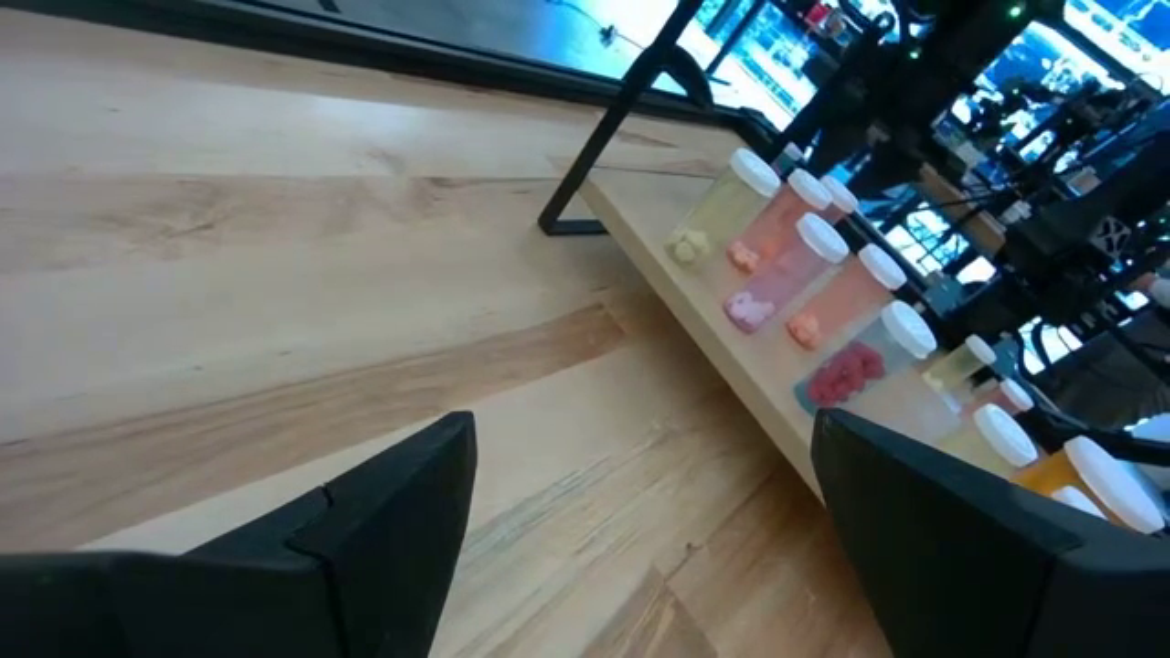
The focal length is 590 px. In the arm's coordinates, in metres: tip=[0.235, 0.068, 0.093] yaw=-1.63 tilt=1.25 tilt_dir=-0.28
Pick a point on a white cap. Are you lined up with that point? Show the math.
White cap: at (997, 426)
Spot straight below the gripper: (418, 630)
Gap right in the picture ~ 0.184 m
Gap up in the picture ~ 0.084 m
Picture right, in the arm's axes = (cos(yaw), sin(yaw)) = (cos(-1.63), sin(-1.63)) = (-0.059, -0.998)
Picture up, in the arm's axes = (-sin(yaw), cos(yaw)) = (0.998, -0.059)
Move = gap right * picture right + gap up * picture up = 0.184 * (-0.059, -0.998) + 0.084 * (0.998, -0.059) = (0.073, -0.189) m
Target = tip + move = (0.235, 0.068) + (0.073, -0.189) = (0.308, -0.121) m
Length of the move = sqrt(0.073**2 + (-0.189)**2) = 0.203 m
Lined up (within 0.02 m)? 0.203 >= 0.02, so no
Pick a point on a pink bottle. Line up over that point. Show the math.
Pink bottle: at (818, 249)
Spot straight below the gripper: (418, 630)
Gap right in the picture ~ 0.112 m
Gap up in the picture ~ 0.156 m
Picture right, in the arm's axes = (cos(yaw), sin(yaw)) = (cos(-1.63), sin(-1.63)) = (-0.059, -0.998)
Picture up, in the arm's axes = (-sin(yaw), cos(yaw)) = (0.998, -0.059)
Move = gap right * picture right + gap up * picture up = 0.112 * (-0.059, -0.998) + 0.156 * (0.998, -0.059) = (0.149, -0.121) m
Target = tip + move = (0.235, 0.068) + (0.149, -0.121) = (0.384, -0.053) m
Length of the move = sqrt(0.149**2 + (-0.121)**2) = 0.192 m
Lined up before the move (within 0.02 m)? 0.192 >= 0.02, so no
